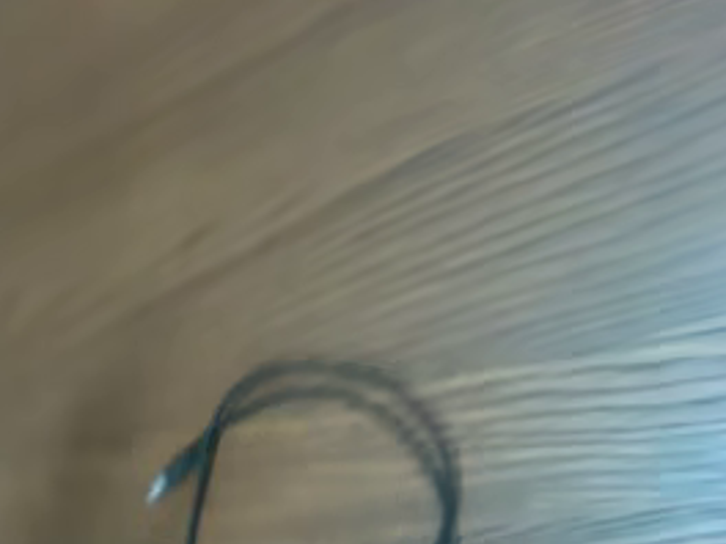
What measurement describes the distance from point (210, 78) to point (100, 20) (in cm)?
12.2

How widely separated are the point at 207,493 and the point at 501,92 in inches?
10.77

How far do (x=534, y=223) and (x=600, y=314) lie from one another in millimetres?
54

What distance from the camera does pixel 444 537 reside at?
428 millimetres

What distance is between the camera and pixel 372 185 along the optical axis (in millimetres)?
482

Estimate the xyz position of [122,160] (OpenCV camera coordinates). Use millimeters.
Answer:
(-160, -74, 587)

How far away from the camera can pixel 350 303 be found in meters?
0.477

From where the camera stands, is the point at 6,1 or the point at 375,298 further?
the point at 6,1

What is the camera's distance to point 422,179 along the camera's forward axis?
0.467 meters

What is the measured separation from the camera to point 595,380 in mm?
403

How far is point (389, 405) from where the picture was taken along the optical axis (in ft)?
1.493

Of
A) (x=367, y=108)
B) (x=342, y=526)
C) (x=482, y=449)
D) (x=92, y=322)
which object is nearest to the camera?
(x=482, y=449)

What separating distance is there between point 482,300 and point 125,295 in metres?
0.246

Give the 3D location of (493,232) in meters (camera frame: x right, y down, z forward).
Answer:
(0.062, -0.019, 0.441)

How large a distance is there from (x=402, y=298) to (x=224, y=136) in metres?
0.164

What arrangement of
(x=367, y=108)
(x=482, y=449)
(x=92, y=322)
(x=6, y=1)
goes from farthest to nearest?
1. (x=6, y=1)
2. (x=92, y=322)
3. (x=367, y=108)
4. (x=482, y=449)

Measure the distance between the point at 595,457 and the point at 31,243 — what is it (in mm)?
421

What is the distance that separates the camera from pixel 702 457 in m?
0.375

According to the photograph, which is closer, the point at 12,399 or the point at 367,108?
the point at 367,108

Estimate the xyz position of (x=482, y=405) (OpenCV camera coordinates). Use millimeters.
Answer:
(56, 64, 429)

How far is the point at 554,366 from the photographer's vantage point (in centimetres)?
41.4

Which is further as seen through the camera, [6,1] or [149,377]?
[6,1]

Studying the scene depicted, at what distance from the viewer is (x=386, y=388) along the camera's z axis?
1.501 feet
